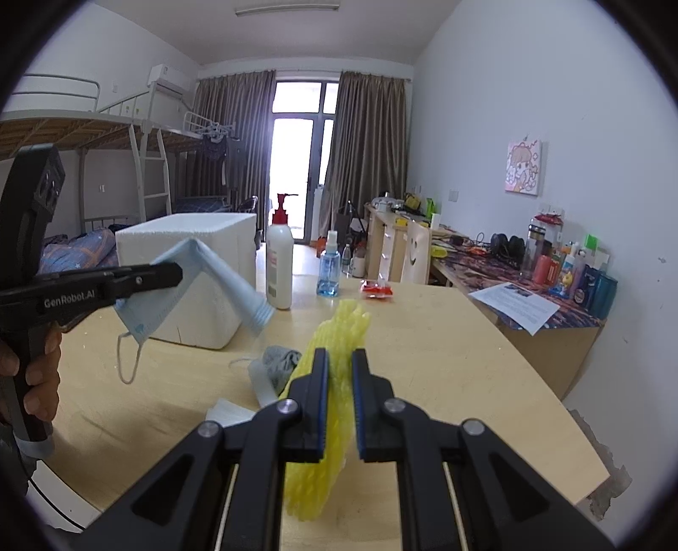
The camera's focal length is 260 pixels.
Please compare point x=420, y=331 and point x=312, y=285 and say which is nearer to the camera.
point x=420, y=331

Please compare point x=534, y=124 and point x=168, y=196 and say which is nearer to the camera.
point x=534, y=124

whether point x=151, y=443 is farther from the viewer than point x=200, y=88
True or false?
false

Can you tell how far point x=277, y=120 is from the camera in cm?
322.1 centimetres

